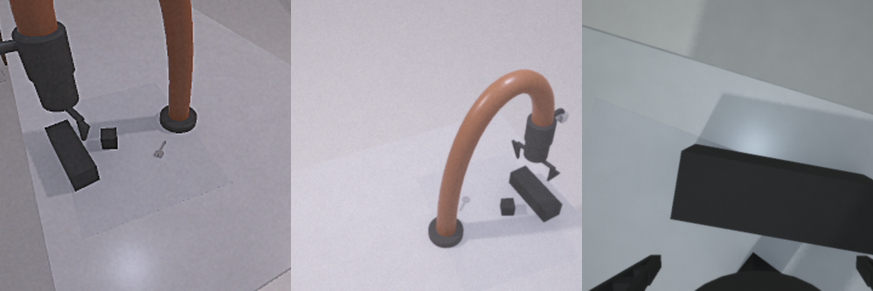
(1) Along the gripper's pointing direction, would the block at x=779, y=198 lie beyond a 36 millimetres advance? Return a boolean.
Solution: True
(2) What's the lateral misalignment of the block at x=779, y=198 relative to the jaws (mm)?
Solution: For the fingers to line up with the block at x=779, y=198, the hand should shift 16 millimetres to the right.
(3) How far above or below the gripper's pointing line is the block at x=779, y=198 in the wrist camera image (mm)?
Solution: In the gripper frame, the block at x=779, y=198's up/down displacement from the approach line is 10 millimetres up.
